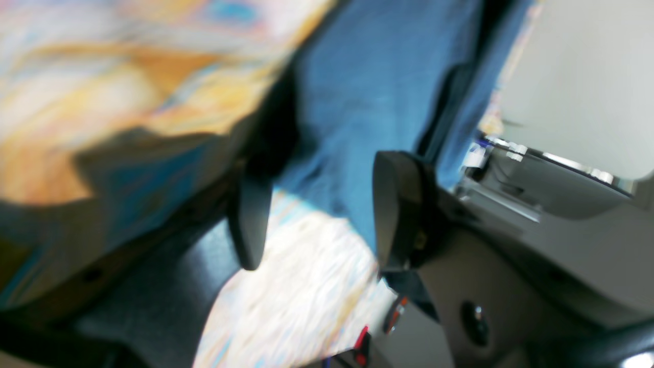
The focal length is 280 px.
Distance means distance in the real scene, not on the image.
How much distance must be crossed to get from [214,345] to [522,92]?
3.108 ft

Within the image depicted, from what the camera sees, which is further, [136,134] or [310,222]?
[310,222]

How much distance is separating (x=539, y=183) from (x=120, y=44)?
1.609 metres

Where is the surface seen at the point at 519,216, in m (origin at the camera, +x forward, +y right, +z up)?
(1.486, 1.015, -0.160)

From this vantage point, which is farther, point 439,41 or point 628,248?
point 628,248

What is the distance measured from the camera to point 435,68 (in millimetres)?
222

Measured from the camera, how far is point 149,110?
0.070 metres

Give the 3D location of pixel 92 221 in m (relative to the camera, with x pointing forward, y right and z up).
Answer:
(0.071, -0.061, -0.009)

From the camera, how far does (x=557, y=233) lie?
2.048 m

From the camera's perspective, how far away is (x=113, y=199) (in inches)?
2.86

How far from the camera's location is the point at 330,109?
13.6 centimetres

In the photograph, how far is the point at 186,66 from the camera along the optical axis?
7.3 centimetres

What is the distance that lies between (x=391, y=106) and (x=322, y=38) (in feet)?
0.304

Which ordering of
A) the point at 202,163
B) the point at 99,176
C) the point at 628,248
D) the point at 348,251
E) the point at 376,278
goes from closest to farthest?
1. the point at 99,176
2. the point at 202,163
3. the point at 348,251
4. the point at 376,278
5. the point at 628,248

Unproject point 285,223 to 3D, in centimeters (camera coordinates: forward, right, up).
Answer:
(15.2, -2.5, -2.0)

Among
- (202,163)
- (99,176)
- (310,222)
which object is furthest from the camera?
(310,222)

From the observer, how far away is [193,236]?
72 mm

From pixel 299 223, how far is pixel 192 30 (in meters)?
0.114

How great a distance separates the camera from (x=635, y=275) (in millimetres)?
1854

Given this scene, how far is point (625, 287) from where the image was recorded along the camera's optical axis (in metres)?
1.847

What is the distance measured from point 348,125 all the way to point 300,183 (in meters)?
0.043

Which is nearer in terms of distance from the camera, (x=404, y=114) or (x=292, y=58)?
(x=292, y=58)

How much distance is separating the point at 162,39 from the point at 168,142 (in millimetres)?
27
